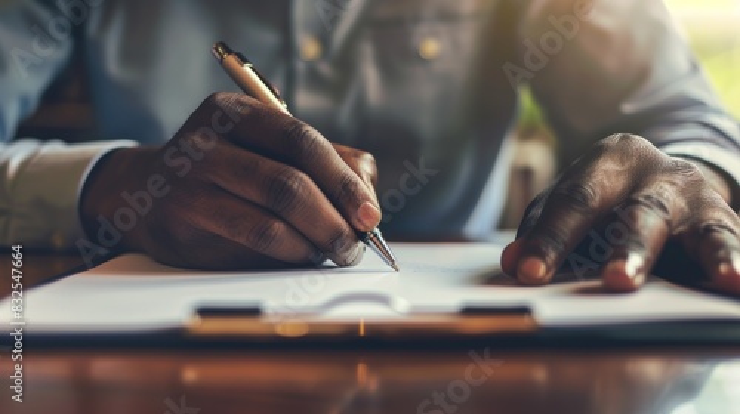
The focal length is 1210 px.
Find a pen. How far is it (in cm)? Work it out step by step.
Position in the image: (274, 98)
Opposite edges: (221, 42), (395, 269)
Size in the image = sqrt((395 - 221)**2 + (269 - 42)**2) = 286 px
Physical size ~ 13.4 cm
Depth = focal length * physical size / size in the image = 1210 * 13.4 / 286 = 56.7 cm
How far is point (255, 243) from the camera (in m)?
0.516
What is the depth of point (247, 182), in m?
0.518
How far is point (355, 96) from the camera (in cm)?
83.2
